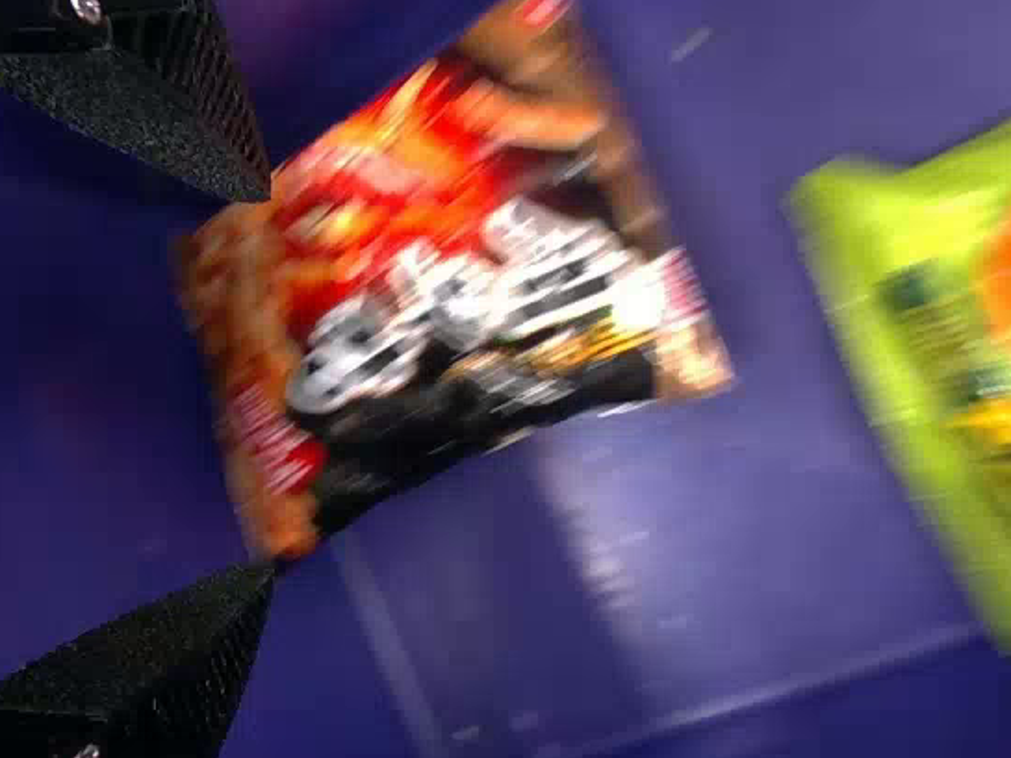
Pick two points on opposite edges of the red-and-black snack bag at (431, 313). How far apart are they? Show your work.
Real size ≈ 14.3 cm
Endpoints: (348, 116), (489, 449)
Apparent size = √((489 - 348)² + (449 - 116)²) = 362 px
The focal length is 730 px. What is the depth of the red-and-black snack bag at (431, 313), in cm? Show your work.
Depth = focal length · real size / apparent size = 730 · 14.3 / 362 = 28.8 cm
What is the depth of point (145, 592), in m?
0.265
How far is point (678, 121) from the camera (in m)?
0.285
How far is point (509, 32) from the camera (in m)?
0.268
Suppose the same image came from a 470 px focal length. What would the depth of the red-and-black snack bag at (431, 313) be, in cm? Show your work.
Depth = focal length · real size / apparent size = 470 · 14.3 / 362 = 18.6 cm
